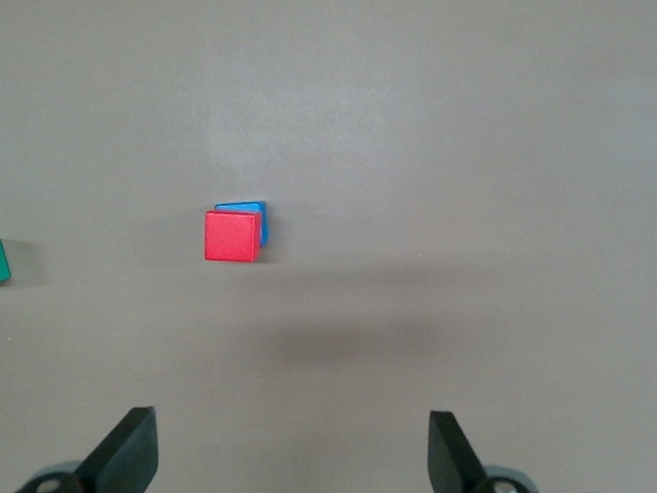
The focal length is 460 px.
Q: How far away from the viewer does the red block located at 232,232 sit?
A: 45.4cm.
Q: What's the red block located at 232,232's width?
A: 5.3cm.
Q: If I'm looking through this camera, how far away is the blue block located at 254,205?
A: 50.3cm.
